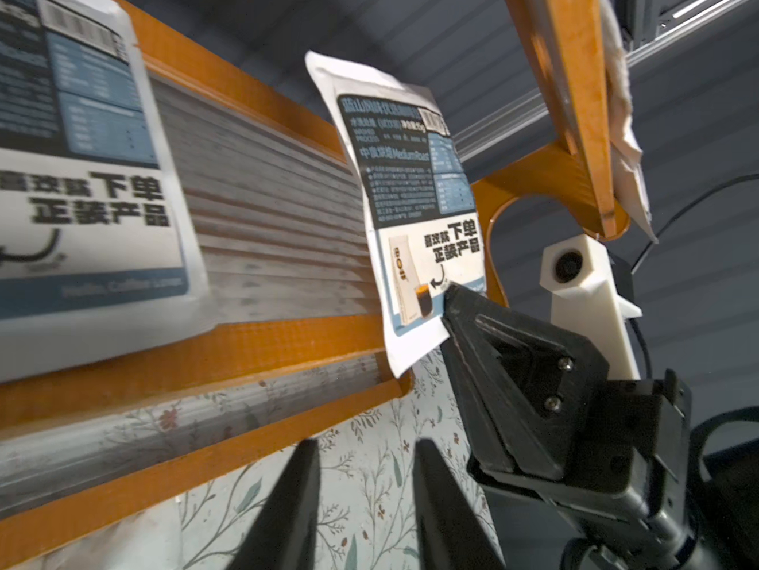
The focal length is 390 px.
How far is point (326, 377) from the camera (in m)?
0.40
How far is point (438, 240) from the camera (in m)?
0.18
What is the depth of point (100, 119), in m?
0.12
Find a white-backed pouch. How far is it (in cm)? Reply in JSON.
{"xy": [423, 237], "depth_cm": 16.8}
